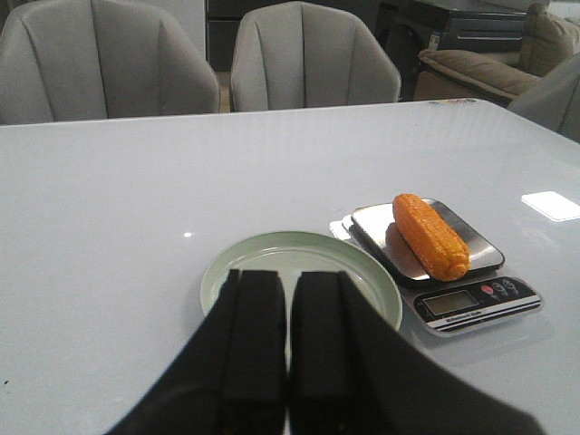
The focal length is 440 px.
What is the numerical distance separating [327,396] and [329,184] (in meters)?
0.614

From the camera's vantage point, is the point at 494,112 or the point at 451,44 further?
the point at 451,44

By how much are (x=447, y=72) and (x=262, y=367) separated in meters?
1.912

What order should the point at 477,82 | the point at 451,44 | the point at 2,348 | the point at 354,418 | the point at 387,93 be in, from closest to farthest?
the point at 354,418
the point at 2,348
the point at 387,93
the point at 477,82
the point at 451,44

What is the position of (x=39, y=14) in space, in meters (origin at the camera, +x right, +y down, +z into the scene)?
(-0.537, -0.392, 0.957)

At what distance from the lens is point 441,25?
193.7cm

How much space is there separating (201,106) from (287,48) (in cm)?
30.8

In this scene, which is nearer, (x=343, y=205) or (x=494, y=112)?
(x=343, y=205)

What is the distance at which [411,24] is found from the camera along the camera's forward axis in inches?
83.09

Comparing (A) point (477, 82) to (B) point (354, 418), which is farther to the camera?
(A) point (477, 82)

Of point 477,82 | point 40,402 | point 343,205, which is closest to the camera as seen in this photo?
point 40,402

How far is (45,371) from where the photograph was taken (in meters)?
0.372

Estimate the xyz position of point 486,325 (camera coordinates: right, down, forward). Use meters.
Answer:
(0.190, 0.125, 0.434)

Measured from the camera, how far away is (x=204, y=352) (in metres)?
0.080

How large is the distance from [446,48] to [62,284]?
1.910 meters

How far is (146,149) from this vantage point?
0.734 meters

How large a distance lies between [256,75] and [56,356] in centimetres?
89.8

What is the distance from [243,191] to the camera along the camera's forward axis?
646 mm

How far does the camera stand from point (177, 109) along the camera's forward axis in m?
1.086

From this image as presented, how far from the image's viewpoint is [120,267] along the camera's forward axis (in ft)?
1.595

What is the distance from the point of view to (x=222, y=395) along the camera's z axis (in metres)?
0.070

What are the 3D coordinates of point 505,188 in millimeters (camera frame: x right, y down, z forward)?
(345, -14, 720)
